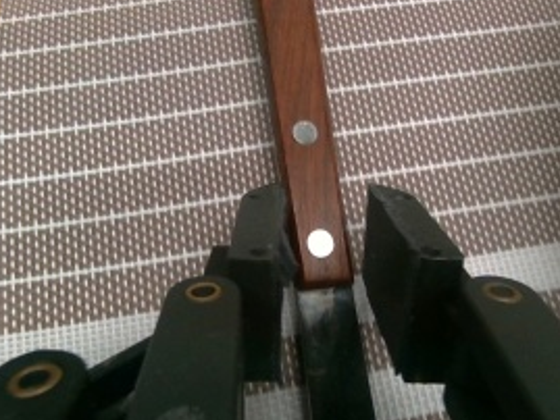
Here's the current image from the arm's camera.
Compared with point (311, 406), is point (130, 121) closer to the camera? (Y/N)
N.
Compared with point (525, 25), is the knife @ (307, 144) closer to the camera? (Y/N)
Y.
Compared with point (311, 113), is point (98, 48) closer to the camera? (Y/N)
N.
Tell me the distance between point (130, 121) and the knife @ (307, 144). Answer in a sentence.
Between point (130, 121) and the knife @ (307, 144), the distance is 5.2 cm.
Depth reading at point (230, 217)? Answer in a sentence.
Relative to the camera, point (230, 217) sits at a depth of 11.4 cm.
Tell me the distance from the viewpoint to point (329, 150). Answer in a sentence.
Point (329, 150) appears at a camera distance of 9.8 cm.
